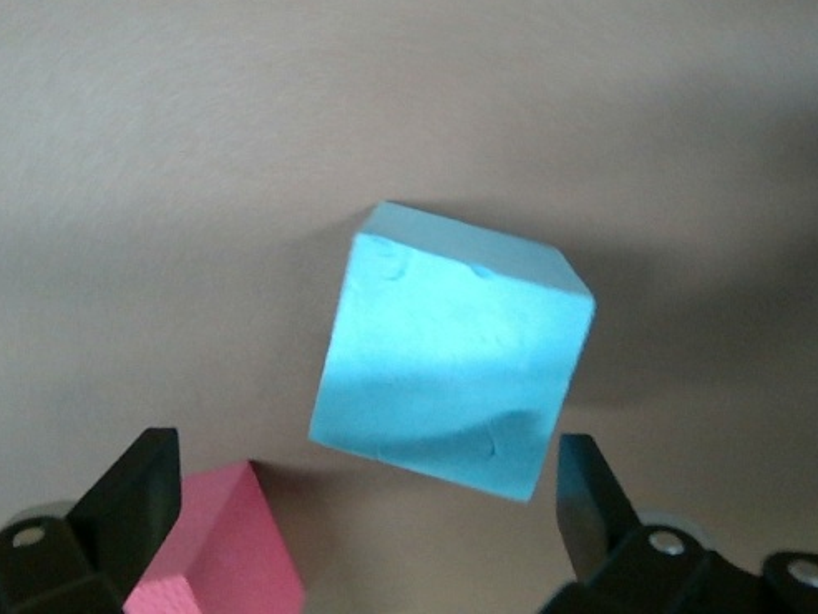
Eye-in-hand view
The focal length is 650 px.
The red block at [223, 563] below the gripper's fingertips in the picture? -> Yes.
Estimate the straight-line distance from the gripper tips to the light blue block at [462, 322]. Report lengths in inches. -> 1.8 inches from the fingertips.
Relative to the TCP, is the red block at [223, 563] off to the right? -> No
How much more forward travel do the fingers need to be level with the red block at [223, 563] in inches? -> Around 1.2 inches to go.
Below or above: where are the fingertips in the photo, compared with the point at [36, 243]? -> In the photo, the fingertips are below the point at [36, 243].
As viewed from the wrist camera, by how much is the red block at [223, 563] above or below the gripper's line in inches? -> The red block at [223, 563] is 1.9 inches down.
